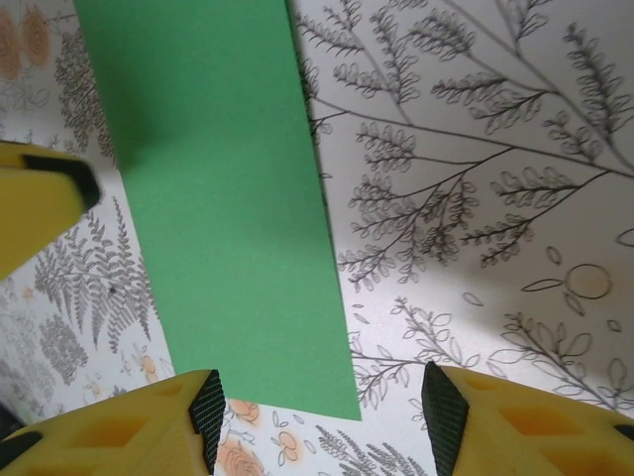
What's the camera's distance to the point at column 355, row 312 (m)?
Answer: The image puts the point at column 355, row 312 at a depth of 0.131 m.
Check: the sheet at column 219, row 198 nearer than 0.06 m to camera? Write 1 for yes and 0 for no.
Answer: 0
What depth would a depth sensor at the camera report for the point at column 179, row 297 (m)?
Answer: The camera sees the point at column 179, row 297 at a depth of 0.185 m.
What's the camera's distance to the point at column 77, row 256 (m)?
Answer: The point at column 77, row 256 has a depth from the camera of 0.236 m.
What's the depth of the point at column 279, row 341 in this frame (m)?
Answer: From the lens, the point at column 279, row 341 is about 0.153 m away.
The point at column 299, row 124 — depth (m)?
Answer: Judging by eye, the point at column 299, row 124 is 0.127 m from the camera.
